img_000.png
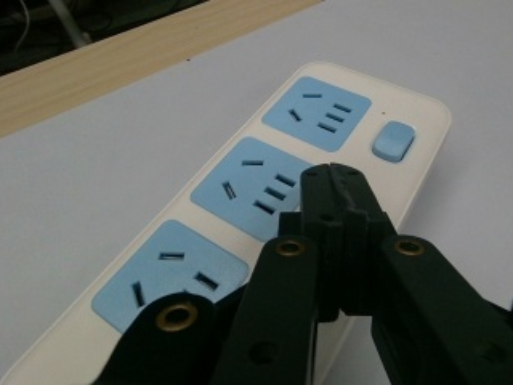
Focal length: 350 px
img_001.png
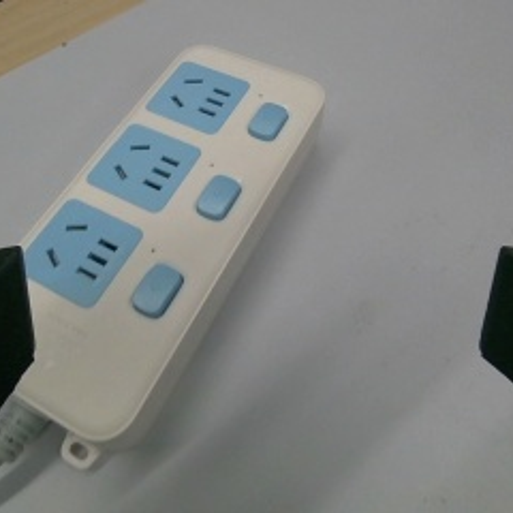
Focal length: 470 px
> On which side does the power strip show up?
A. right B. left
B
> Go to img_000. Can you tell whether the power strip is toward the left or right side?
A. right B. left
A
